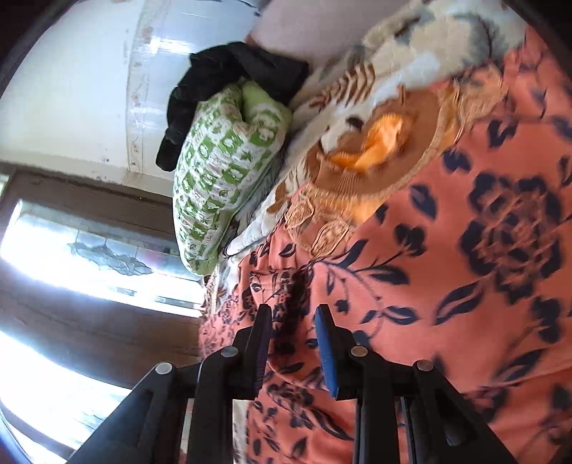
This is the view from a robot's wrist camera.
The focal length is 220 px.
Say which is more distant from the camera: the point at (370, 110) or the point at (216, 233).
The farther one is the point at (216, 233).
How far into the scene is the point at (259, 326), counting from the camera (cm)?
I'd estimate 9.9 centimetres.
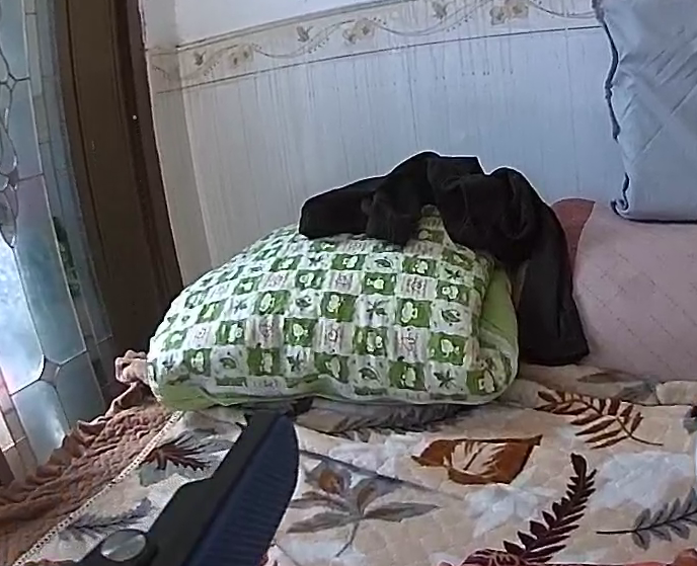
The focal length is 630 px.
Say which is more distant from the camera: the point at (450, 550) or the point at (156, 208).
The farther one is the point at (156, 208).
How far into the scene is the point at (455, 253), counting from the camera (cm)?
I'd estimate 85.7 centimetres.
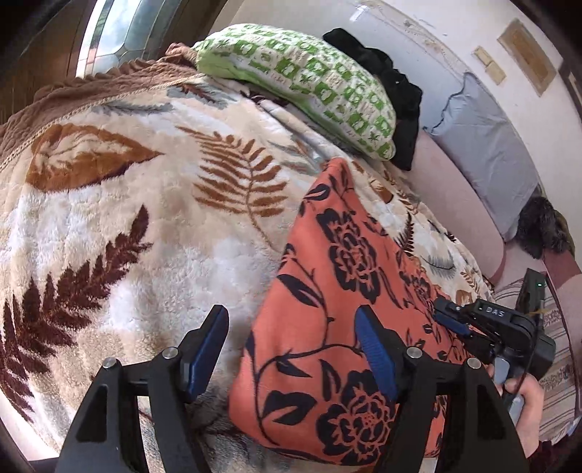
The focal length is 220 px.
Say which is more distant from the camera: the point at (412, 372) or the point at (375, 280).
The farther one is the point at (375, 280).
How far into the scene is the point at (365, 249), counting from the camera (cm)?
I'd estimate 18.9 centimetres.
